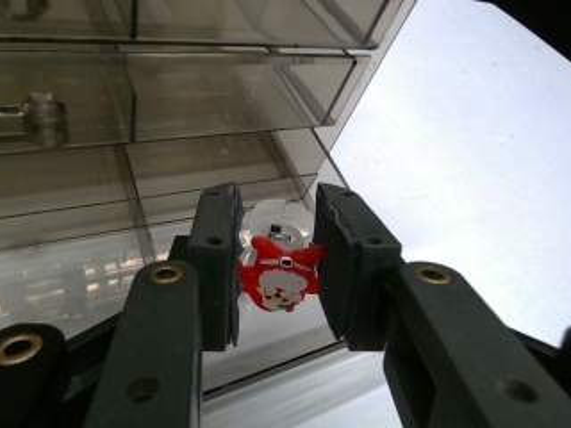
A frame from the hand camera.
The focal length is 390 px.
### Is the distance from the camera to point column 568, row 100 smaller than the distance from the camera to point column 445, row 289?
Nope.

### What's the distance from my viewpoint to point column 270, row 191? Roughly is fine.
17 cm.

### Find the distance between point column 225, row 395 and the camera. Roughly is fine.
12 cm.

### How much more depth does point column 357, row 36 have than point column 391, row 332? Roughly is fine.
4 cm.

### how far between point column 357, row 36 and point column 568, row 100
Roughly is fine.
32 cm.

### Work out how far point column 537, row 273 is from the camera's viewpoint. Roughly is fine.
20 cm.

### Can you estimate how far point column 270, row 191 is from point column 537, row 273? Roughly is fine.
14 cm.

